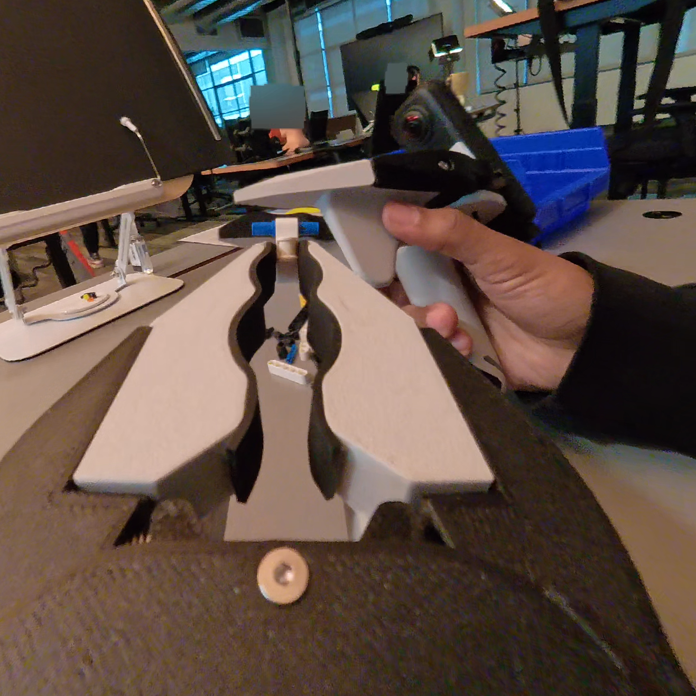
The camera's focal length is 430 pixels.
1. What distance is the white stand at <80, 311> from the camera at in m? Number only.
0.486
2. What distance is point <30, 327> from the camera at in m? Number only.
0.475
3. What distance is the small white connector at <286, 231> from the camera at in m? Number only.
0.138
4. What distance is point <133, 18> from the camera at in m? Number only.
0.469
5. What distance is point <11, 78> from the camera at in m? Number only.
0.369
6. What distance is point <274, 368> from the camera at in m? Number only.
0.328
